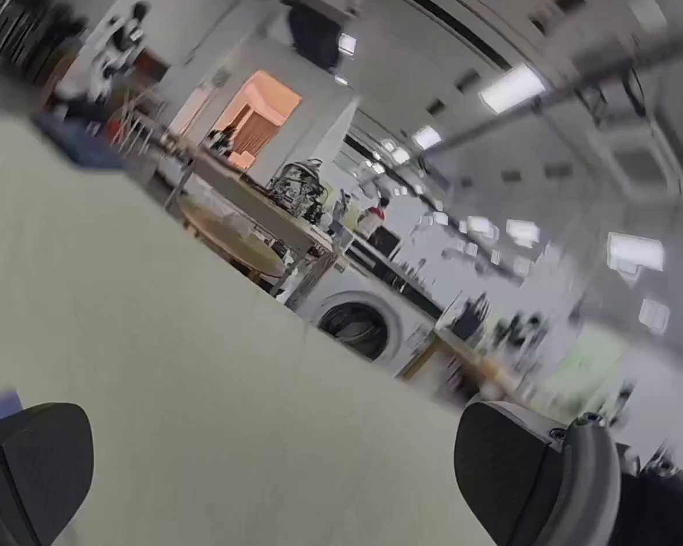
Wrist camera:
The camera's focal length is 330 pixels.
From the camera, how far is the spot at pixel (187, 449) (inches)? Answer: 12.4
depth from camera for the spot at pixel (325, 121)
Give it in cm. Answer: 586.0
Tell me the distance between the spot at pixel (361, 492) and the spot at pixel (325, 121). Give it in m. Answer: 6.281
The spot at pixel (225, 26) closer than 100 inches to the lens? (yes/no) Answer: no
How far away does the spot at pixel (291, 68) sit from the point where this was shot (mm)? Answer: 5503
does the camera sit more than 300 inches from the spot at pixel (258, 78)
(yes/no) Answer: no
